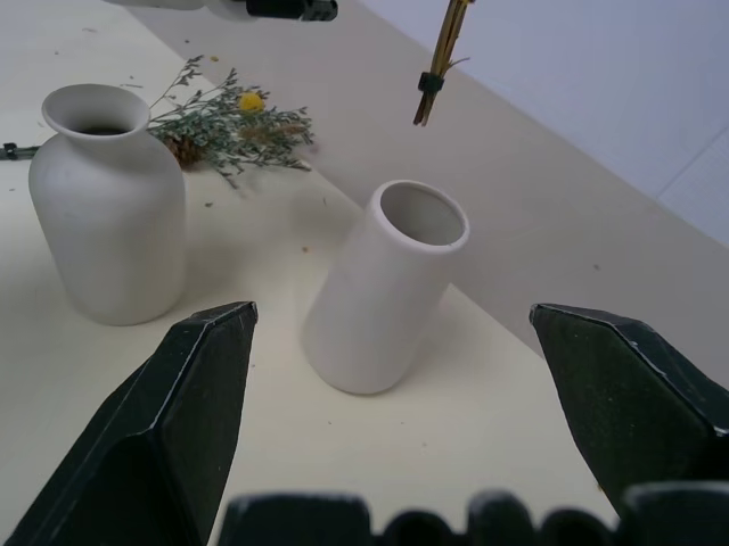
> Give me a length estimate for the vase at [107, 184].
About 14.6 centimeters.
